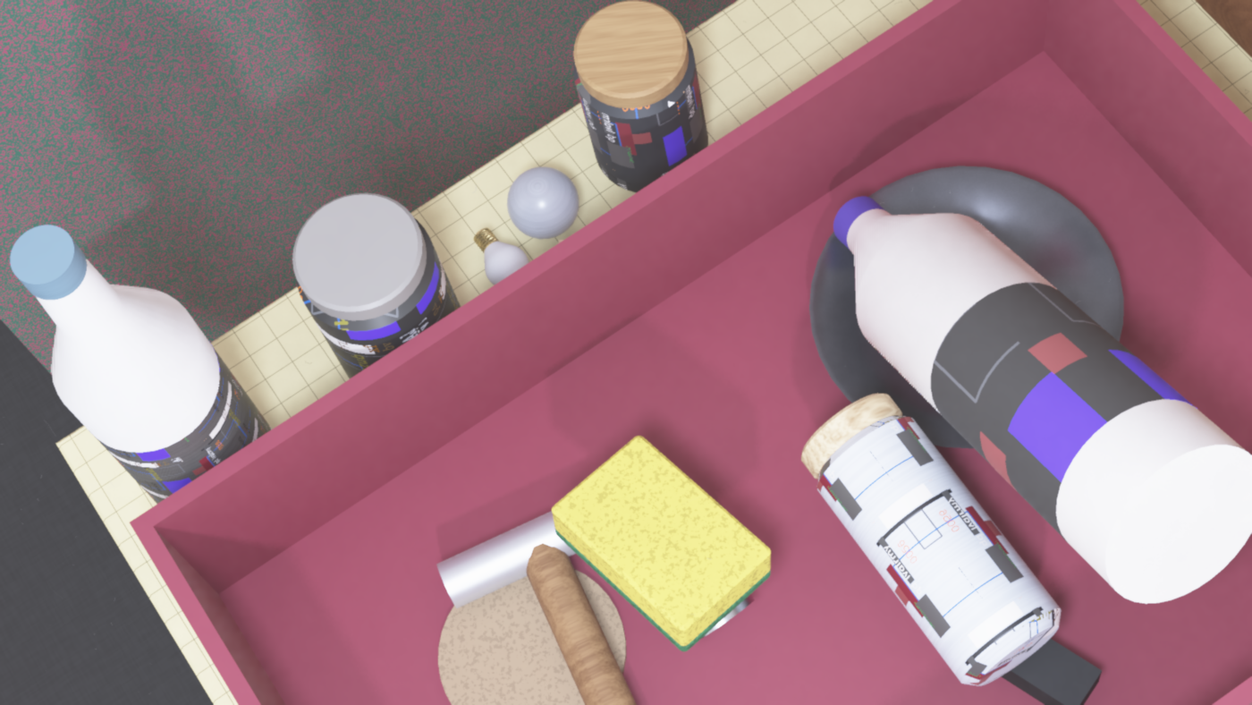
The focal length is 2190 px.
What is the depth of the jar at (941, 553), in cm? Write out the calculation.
Actual size ≈ 15.7 cm
Edge pixels: (836, 413), (1021, 660)
Size in pixels = √((1021 - 836)² + (660 - 413)²) = 309 px
Depth = focal length × actual size / size in pixels = 2190 × 15.7 / 309 = 111.3 cm
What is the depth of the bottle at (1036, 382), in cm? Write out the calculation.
Actual size ≈ 8.6 cm
Edge pixels: (973, 446), (1096, 323)
Size in pixels = √((1096 - 973)² + (446 - 323)²) = 174 px
Depth = focal length × actual size / size in pixels = 2190 × 8.6 / 174 = 108.2 cm
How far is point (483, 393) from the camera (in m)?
1.233
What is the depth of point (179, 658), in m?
2.025
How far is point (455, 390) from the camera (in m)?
1.211
